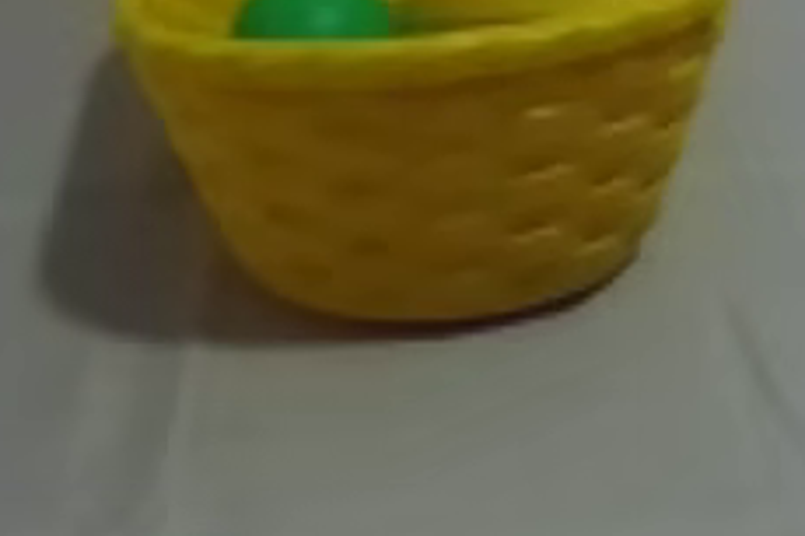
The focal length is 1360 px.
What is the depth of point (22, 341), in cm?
45.2
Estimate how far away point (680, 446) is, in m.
0.387
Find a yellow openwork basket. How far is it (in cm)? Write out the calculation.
Location: (428, 169)
Edges: (131, 49), (712, 49)
Apparent span = 712 - 131 = 581 px
True span: about 16.9 cm
Depth = focal length * true span / apparent span = 1360 * 16.9 / 581 = 39.6 cm
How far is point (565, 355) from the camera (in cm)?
42.2
